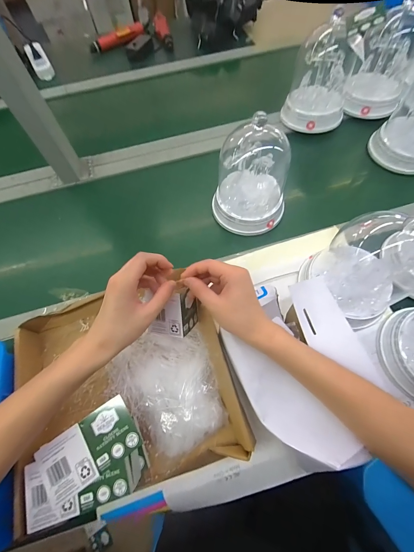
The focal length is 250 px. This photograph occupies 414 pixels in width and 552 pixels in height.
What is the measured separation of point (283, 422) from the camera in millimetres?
340

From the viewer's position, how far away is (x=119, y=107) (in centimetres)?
88.9

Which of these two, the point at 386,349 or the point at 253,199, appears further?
the point at 253,199

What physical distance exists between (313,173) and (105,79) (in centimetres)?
71.7

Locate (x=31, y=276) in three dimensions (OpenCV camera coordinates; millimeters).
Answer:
(-1309, 7, 1905)

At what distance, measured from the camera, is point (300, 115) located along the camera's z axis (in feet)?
2.035

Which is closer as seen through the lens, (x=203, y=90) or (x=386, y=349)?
(x=386, y=349)

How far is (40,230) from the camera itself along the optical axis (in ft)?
5.154

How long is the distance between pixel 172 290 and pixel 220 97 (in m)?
0.967

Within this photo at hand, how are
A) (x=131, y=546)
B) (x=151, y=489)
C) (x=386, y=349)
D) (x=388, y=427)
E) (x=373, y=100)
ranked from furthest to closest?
(x=131, y=546), (x=373, y=100), (x=386, y=349), (x=151, y=489), (x=388, y=427)

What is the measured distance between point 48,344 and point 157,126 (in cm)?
90.2

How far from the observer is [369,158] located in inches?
25.46

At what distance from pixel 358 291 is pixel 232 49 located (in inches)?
35.42

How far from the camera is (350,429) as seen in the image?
316 mm

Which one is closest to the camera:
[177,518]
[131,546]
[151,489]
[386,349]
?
[151,489]

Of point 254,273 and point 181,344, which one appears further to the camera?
point 254,273

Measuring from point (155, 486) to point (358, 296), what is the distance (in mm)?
420

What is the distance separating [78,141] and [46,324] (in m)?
0.703

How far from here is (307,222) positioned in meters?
0.781

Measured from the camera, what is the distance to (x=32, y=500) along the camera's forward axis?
313 millimetres

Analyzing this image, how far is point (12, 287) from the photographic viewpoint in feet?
6.028

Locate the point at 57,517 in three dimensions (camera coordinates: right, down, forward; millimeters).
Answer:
(-179, 290, 307)

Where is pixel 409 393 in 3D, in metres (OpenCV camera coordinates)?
(0.309, 0.178, 0.387)
